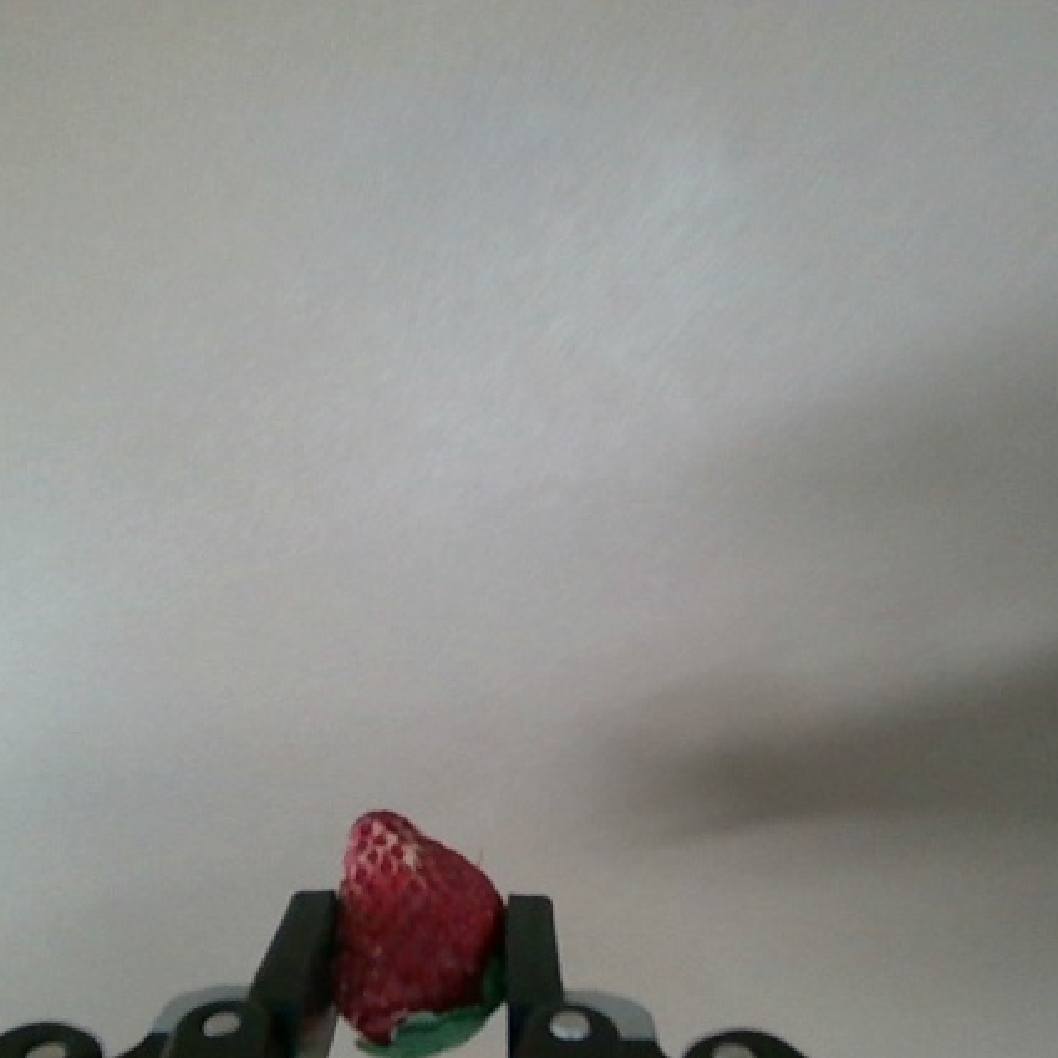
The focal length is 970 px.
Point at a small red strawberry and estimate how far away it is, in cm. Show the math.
Position in the image: (419, 909)
Edge pixels: (411, 1057), (425, 838)
Span in the image = √((425 - 411)² + (1057 - 838)²) = 219 px
True span ≈ 3.1 cm
Distance = focal length × true span / span in the image = 970 × 3.1 / 219 = 13.7 cm
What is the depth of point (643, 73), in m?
0.200
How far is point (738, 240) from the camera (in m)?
0.202
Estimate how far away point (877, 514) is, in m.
0.205
